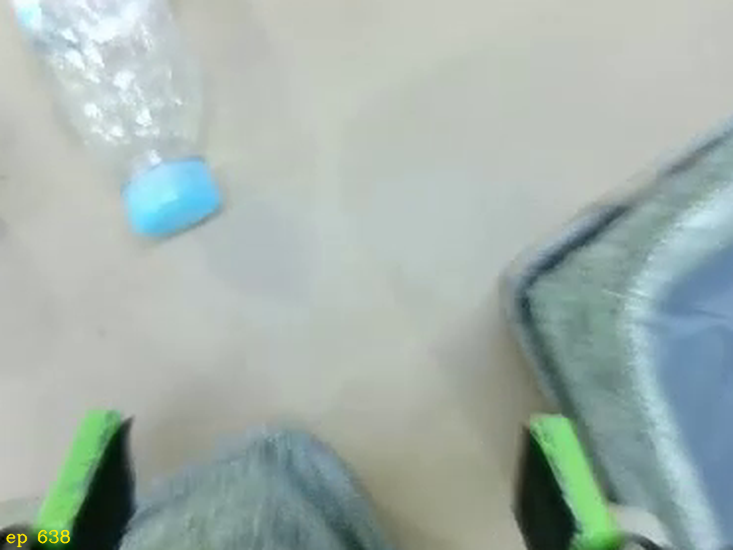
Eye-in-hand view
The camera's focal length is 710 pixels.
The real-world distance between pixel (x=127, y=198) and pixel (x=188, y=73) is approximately 57 mm.
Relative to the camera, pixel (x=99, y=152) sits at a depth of 268 mm.
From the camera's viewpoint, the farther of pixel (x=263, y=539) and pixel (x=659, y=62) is pixel (x=659, y=62).
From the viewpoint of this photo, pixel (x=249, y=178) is 268 mm away.
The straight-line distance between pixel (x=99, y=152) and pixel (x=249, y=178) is 62 mm.
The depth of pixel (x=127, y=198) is 255 mm.
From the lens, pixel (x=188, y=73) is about 270 mm away.
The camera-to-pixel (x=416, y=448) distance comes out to 264 mm.
